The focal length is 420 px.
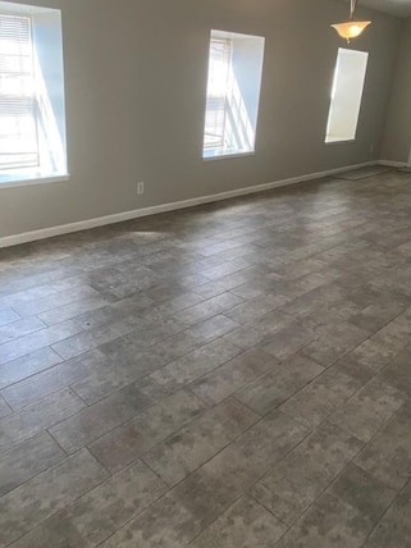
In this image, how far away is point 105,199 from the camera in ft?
14.7

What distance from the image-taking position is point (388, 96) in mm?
8769

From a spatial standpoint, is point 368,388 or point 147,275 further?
point 147,275

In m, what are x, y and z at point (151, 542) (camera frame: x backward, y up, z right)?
(-1.61, -0.93, -0.21)

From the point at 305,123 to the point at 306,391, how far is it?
5508 mm

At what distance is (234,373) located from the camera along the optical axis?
2491mm

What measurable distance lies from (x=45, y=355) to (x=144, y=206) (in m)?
2.76

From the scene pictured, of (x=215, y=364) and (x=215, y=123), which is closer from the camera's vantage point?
(x=215, y=364)

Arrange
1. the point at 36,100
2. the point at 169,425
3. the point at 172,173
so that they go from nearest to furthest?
1. the point at 169,425
2. the point at 36,100
3. the point at 172,173

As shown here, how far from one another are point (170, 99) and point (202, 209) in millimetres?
1424

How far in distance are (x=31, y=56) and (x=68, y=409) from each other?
328 centimetres

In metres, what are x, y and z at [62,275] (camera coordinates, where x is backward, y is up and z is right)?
(-3.41, 0.01, -1.20)

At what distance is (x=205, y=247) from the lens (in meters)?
4.18

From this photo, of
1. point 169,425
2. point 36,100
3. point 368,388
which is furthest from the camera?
point 36,100

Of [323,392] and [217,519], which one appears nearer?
[217,519]

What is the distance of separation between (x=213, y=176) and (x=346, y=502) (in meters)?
4.42

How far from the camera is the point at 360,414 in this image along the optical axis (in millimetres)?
2311

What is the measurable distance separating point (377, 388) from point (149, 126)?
3439 mm

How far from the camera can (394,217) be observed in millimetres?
5664

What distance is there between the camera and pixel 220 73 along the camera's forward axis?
567 centimetres

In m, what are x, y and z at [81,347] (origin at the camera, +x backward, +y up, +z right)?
(-2.58, -0.43, -0.77)

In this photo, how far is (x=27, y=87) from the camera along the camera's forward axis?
3747 millimetres

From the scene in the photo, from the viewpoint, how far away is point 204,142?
5471 millimetres
